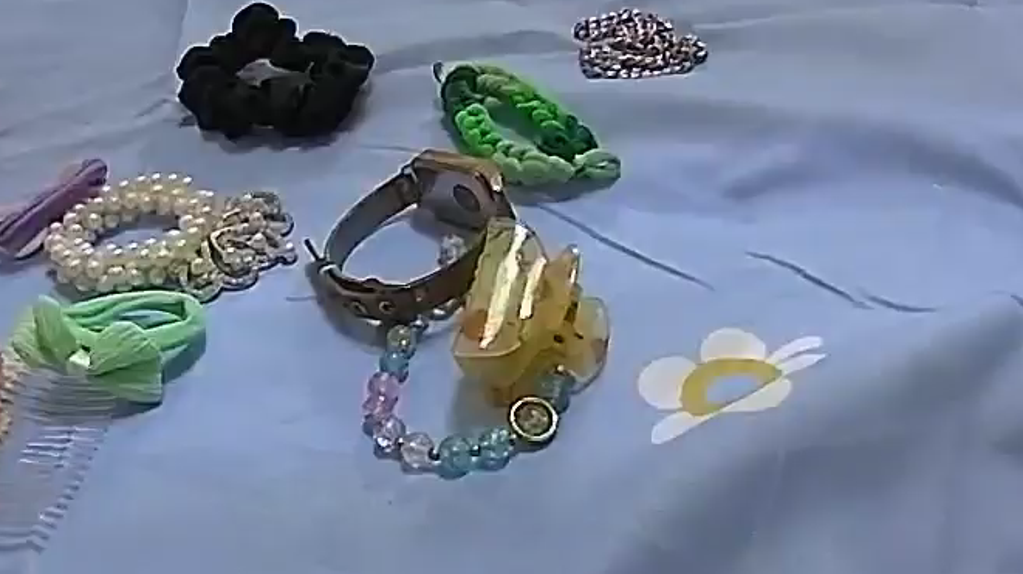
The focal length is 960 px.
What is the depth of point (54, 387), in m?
0.272
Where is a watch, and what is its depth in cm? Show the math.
Pixel: (451, 187)
Endpoints: (346, 310), (495, 168)
Span in pixels = sqrt((495 - 346)**2 + (310 - 168)**2) = 206 px
Actual span ~ 6.2 cm
Depth = focal length * actual span / span in pixels = 960 * 6.2 / 206 = 28.9 cm
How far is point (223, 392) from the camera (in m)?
0.262
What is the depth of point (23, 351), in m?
0.261
